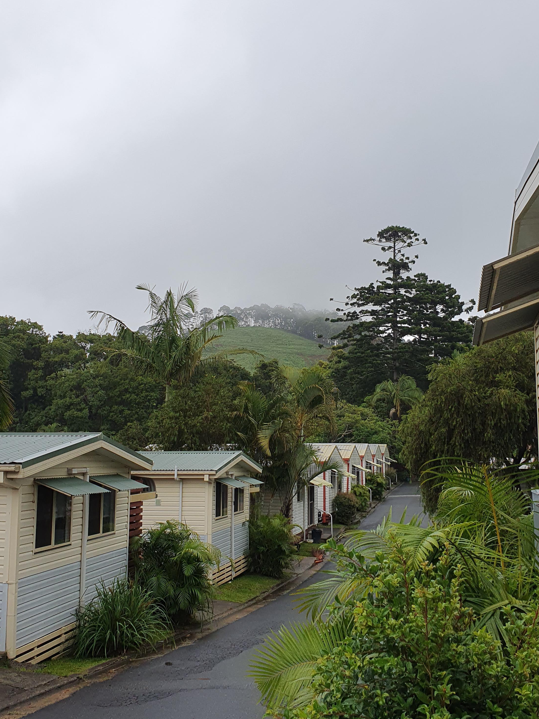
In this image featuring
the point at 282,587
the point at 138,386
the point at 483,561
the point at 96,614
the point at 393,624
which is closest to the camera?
the point at 393,624

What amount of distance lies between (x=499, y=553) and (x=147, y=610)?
31.0 feet

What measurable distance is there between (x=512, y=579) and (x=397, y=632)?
1761 mm

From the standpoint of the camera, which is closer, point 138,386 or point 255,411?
point 255,411

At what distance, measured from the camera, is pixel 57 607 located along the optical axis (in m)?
11.5

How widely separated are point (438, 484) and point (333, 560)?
321 centimetres

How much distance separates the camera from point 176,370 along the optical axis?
25532 mm

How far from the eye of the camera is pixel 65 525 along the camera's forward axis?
11.8m

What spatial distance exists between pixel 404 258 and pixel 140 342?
46.3 metres

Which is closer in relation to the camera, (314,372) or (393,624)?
(393,624)

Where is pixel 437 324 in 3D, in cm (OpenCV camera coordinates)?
(1504, -310, 6190)

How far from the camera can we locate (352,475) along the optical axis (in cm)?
4458

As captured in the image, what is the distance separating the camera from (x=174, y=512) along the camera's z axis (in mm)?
18756

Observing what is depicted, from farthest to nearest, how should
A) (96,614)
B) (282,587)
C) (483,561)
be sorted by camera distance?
(282,587) → (96,614) → (483,561)

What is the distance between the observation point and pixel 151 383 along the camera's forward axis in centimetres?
4724

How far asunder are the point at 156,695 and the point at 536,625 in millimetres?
7543

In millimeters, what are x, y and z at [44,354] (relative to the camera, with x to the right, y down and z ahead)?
(-17177, -372, 53316)

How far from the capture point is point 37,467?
1038 cm

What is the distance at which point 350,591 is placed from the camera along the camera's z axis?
526cm

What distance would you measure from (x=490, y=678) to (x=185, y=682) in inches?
320

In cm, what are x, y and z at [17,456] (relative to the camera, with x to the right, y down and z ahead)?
(-380, 146, 1049)

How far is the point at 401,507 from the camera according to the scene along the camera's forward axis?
132ft

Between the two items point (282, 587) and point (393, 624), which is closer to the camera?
point (393, 624)
